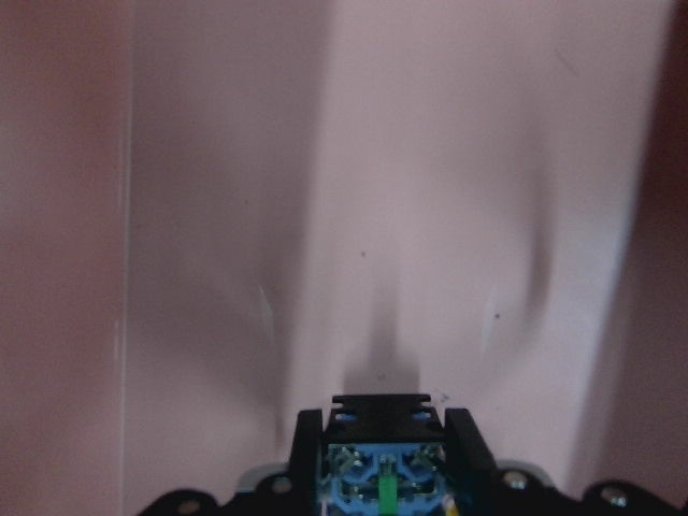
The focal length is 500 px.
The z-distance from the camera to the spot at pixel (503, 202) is 0.153 m.
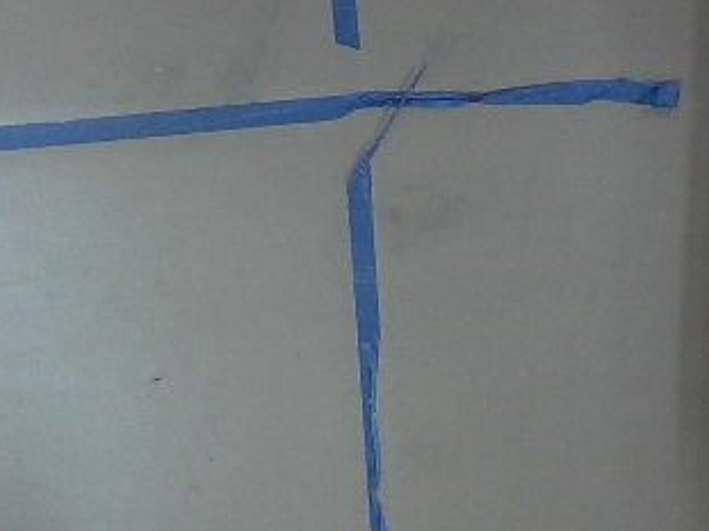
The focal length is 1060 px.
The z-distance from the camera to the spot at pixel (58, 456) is 0.452 m.
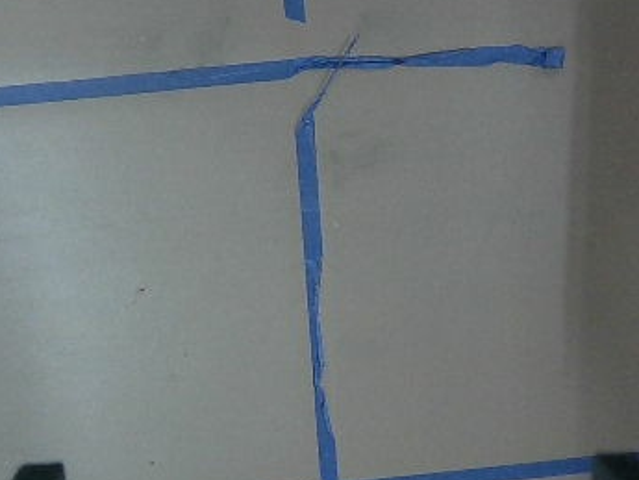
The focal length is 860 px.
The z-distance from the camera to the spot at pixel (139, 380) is 0.463 m.
